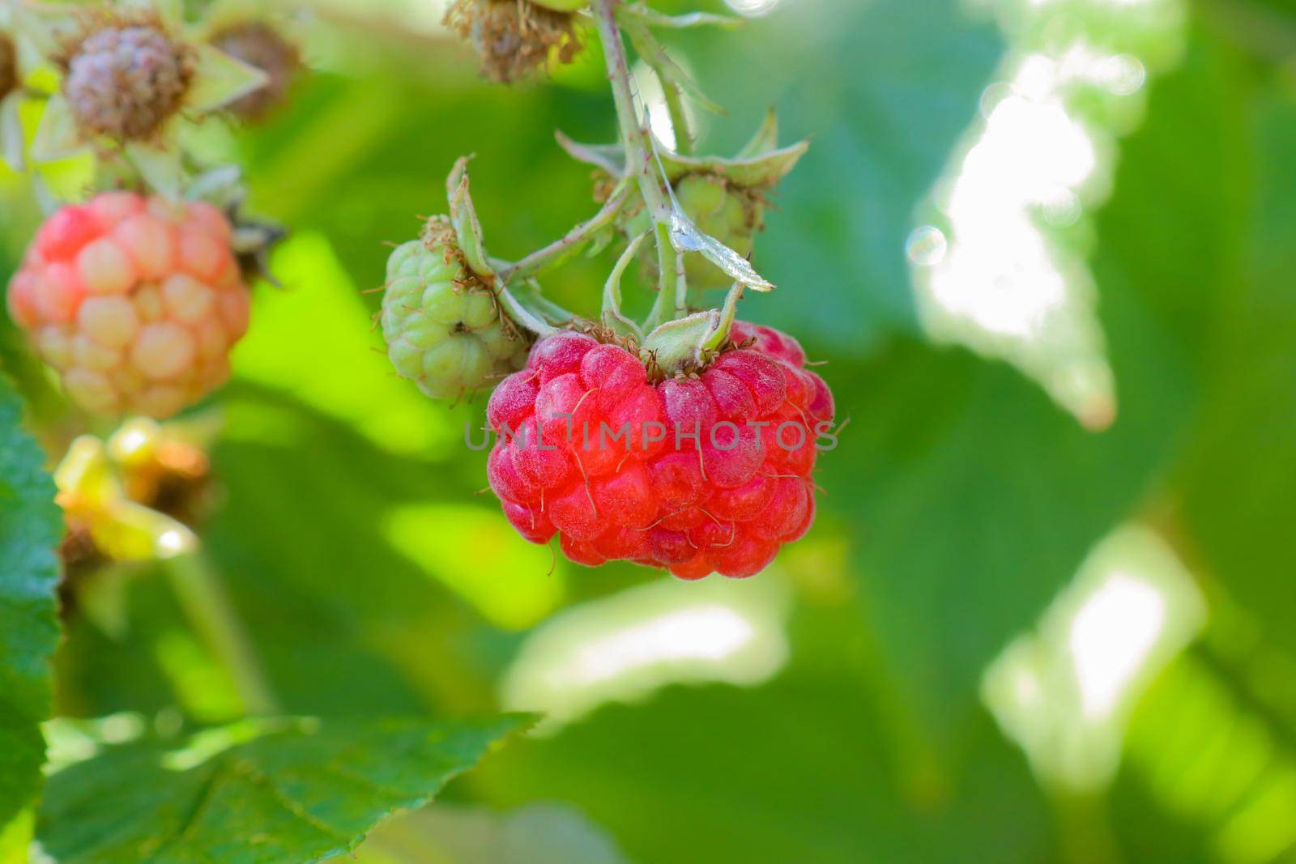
Prompt: Longest visible extent of the ripe red raspberry near column 660, row 453?
Response: 2.0 centimetres

Prompt: Roughly how far is the dried flower head near column 126, row 78 from the ripe red raspberry near column 660, row 453 in the actual scene?
Response: 5.3 centimetres

Prompt: how wide the green unripe raspberry near column 445, row 319 is?
Response: 1.0 centimetres

